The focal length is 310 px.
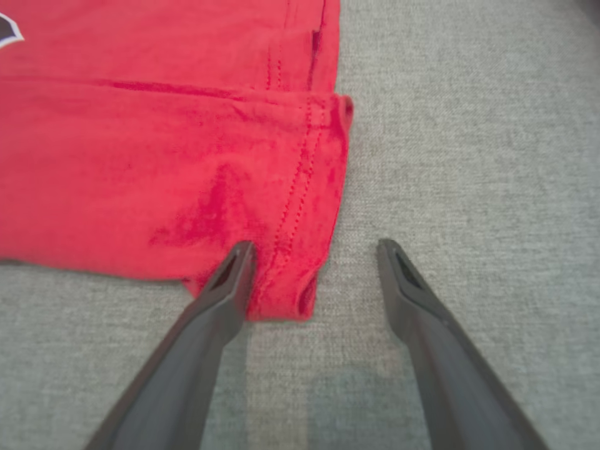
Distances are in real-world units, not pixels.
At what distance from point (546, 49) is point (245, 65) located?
0.131 meters

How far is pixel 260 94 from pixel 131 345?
0.096m

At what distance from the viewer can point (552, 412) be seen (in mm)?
80

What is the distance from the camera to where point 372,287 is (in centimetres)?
9.4

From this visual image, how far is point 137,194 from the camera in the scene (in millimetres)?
105

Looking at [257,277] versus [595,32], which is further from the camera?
[595,32]

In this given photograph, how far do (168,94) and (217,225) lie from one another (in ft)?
0.186

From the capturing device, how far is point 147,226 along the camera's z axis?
0.101 meters

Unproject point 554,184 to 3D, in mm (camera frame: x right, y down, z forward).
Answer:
(88, -14, 103)

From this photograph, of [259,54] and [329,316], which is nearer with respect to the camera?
[329,316]

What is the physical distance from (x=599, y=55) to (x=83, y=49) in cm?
23.1

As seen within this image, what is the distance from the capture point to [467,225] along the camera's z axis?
3.91 inches

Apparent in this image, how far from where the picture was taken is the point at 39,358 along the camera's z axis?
93 millimetres

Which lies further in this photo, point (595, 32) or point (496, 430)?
point (595, 32)

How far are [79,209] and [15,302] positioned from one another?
0.037 m

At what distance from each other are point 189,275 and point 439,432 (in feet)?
0.254

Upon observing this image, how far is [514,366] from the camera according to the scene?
0.084m

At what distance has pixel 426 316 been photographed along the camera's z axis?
0.074m

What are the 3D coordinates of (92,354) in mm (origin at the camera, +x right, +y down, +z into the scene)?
(-63, 39, 92)

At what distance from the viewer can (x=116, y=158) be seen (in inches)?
4.26

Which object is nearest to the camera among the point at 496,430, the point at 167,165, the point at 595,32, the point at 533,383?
the point at 496,430

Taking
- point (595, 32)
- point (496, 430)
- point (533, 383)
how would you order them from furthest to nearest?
1. point (595, 32)
2. point (533, 383)
3. point (496, 430)

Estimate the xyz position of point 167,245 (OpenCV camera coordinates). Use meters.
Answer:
(-0.043, 0.007, 0.100)
